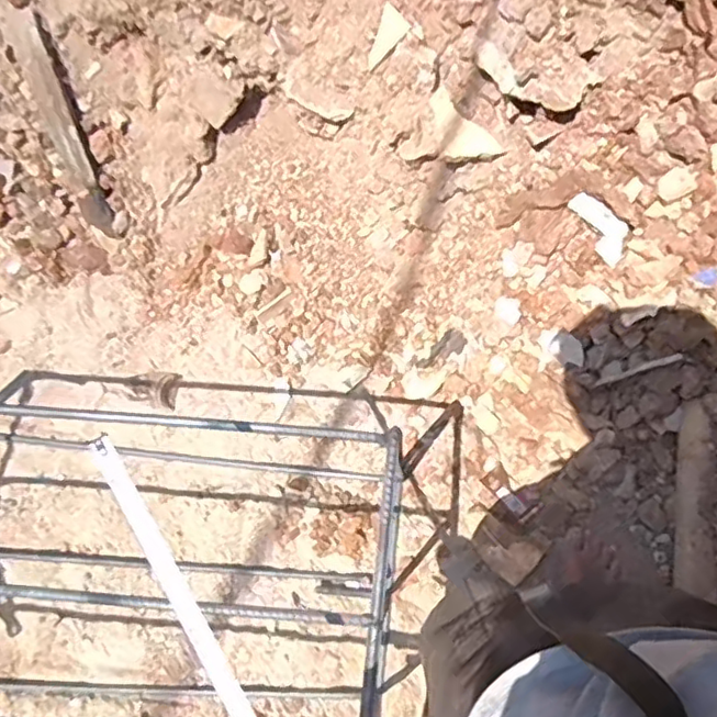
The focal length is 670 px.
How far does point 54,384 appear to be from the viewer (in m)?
1.262

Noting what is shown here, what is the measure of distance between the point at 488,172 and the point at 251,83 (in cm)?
42.2

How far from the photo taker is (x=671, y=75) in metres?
0.964

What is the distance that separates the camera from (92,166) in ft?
4.103

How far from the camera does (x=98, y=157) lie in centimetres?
125.0

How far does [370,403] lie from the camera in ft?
4.046

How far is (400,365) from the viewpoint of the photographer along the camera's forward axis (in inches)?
48.46

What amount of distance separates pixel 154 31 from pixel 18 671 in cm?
110.2

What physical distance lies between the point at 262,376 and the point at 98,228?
1.401ft

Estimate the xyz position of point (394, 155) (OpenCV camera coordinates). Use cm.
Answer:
(5.8, -32.7, 108.4)

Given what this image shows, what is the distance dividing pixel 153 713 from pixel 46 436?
0.517 m

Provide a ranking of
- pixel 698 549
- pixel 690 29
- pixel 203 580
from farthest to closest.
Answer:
pixel 203 580 > pixel 698 549 > pixel 690 29

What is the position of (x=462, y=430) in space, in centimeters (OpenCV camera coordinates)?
(18.5, 12.9, 119.2)

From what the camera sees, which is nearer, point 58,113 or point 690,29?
point 690,29

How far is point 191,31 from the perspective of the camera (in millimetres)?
1076

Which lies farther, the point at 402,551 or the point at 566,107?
the point at 402,551

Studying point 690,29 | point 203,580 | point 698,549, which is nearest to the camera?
point 690,29

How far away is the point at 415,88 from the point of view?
3.290 feet

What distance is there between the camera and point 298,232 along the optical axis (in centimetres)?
121.3

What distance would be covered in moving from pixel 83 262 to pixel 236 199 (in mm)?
337

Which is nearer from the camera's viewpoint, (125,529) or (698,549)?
(698,549)

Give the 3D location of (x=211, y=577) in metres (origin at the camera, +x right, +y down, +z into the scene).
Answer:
(-0.257, 0.381, 1.168)
